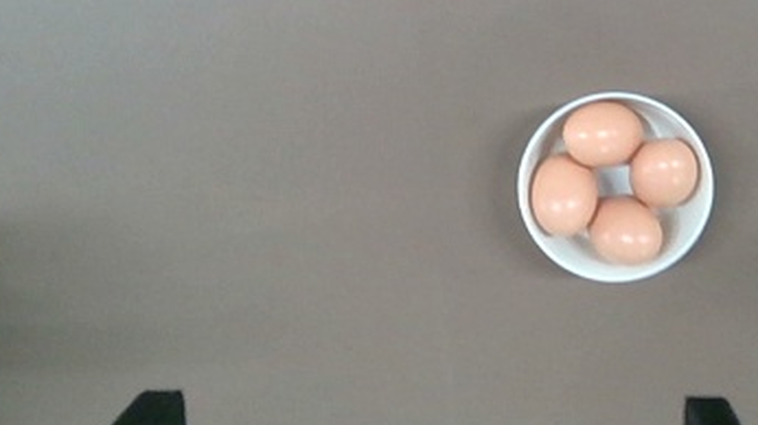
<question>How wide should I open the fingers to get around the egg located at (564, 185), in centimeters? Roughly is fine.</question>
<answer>4</answer>
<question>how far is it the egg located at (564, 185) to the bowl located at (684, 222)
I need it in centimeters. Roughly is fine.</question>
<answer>8</answer>
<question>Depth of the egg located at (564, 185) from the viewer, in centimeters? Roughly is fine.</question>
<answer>52</answer>
